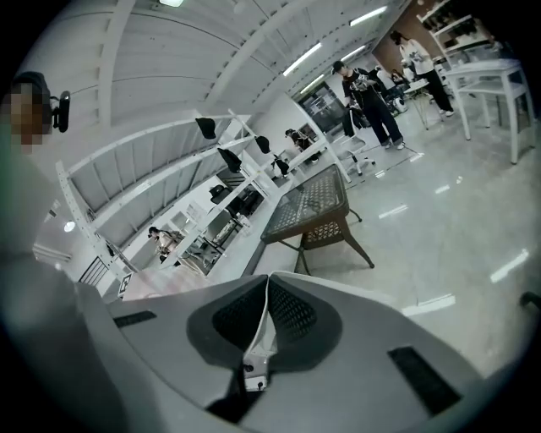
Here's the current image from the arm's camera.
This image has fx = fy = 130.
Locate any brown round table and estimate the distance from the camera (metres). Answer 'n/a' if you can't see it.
n/a
